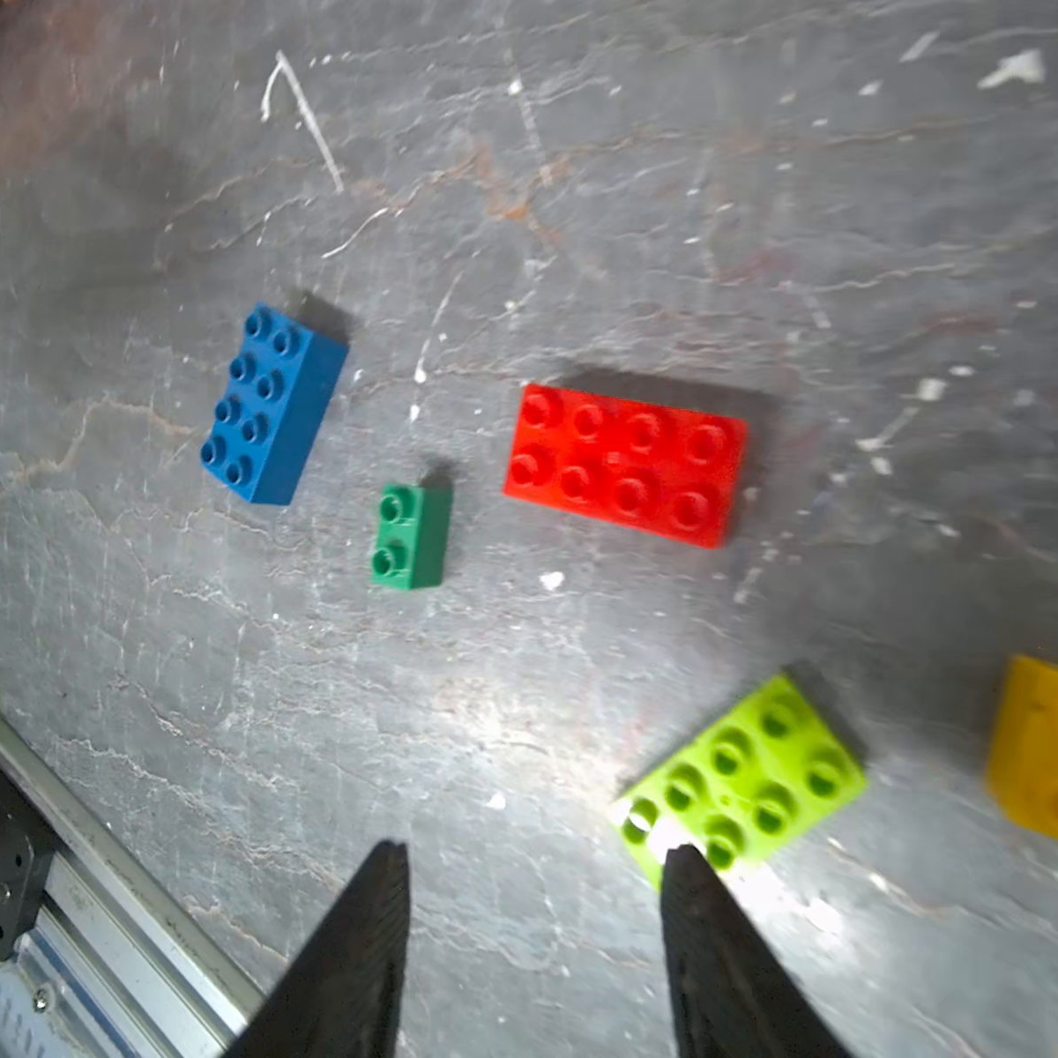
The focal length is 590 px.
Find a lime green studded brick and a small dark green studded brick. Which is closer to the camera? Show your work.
Lime green studded brick: pixel (763, 773), depth: about 15.1 cm
Small dark green studded brick: pixel (411, 541), depth: about 18.7 cm
Comparison: 15.1 < 18.7
Answer: lime green studded brick
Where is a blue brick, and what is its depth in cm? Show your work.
Location: (282, 376)
Edges: (236, 493), (302, 325)
Size in pixels = sqrt((302 - 236)^2 + (493 - 325)^2) = 180 px
True size: about 6.1 cm
Depth = focal length * true size / size in pixels = 590 * 6.1 / 180 = 20.0 cm
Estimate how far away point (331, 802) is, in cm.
22.0
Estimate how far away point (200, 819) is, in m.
0.249
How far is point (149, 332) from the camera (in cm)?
26.7
